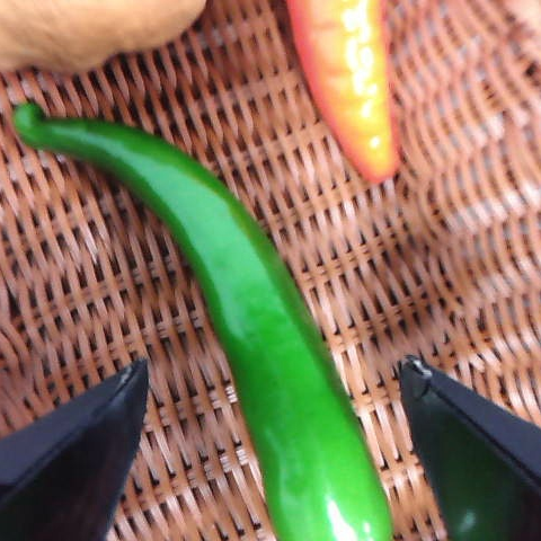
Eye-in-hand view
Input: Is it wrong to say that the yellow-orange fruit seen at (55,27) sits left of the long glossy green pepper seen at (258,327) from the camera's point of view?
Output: No.
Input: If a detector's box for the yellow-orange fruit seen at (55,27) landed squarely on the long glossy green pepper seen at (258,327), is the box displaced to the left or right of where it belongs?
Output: Right.
